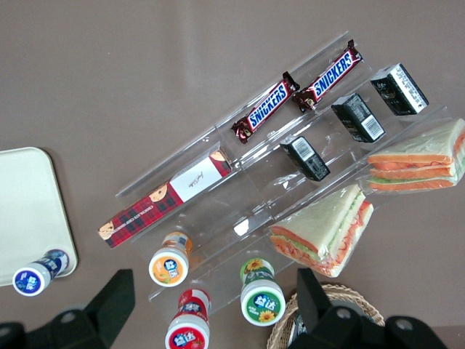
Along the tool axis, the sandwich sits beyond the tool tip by 0.17 metres.
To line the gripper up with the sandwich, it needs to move 0.11 metres right.
